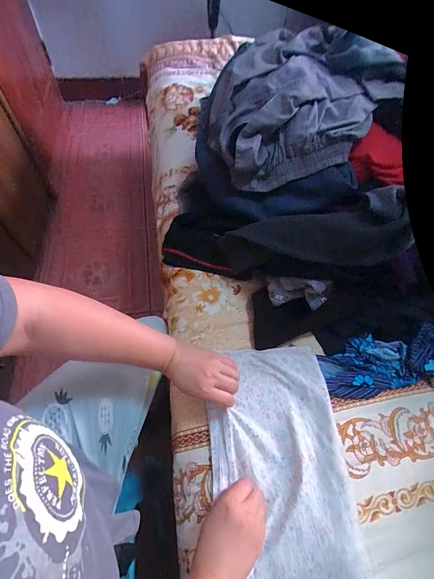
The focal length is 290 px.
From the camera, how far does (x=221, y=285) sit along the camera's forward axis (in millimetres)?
572

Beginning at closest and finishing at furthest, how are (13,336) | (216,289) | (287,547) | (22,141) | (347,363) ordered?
(13,336)
(287,547)
(347,363)
(216,289)
(22,141)

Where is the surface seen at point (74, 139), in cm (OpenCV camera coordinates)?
(-87.0, -91.5, 178.1)

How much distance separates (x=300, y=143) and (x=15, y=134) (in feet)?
3.37

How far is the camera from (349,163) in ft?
1.56

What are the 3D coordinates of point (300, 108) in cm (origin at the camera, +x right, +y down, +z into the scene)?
(14.3, -30.9, 50.1)

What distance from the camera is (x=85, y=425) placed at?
17.52 inches

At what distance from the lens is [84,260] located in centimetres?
120.2

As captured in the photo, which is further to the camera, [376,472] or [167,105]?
[167,105]

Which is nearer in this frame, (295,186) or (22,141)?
(295,186)

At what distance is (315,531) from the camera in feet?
1.22

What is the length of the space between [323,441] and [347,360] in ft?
0.46

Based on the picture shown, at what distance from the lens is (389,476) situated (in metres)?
0.43

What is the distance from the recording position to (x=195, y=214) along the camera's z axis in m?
0.62

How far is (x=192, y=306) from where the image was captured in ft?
1.82

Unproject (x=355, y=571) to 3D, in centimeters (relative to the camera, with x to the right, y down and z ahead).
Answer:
(16.5, 33.6, 34.8)

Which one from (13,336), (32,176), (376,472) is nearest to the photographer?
(13,336)

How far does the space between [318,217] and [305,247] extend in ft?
0.18

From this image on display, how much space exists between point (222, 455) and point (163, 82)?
1.12 meters

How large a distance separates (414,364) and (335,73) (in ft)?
1.77

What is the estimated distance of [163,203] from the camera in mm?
732

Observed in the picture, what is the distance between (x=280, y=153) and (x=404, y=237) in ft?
0.80

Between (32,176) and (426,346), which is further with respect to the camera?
(32,176)
